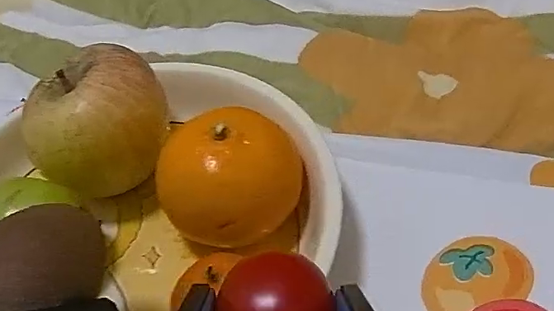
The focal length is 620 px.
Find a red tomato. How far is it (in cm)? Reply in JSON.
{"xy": [276, 303], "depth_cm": 13.0}
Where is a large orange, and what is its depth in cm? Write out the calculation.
Position in the image: (229, 169)
Edges: (163, 212), (293, 143)
Span in the image = √((293 − 163)² + (212 − 143)²) = 147 px
Actual span ≈ 6.1 cm
Distance from the camera = focal length × actual span / span in the image = 620 × 6.1 / 147 = 25.7 cm
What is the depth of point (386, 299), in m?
0.244
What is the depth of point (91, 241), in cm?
19.7
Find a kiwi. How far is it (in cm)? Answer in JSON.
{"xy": [42, 255], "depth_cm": 18.0}
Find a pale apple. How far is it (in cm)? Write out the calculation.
Position in the image: (97, 120)
Edges: (39, 170), (158, 80)
Span in the image = √((158 − 39)² + (170 − 80)²) = 149 px
Actual span ≈ 6.7 cm
Distance from the camera = focal length × actual span / span in the image = 620 × 6.7 / 149 = 27.9 cm
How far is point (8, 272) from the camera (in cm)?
17.4
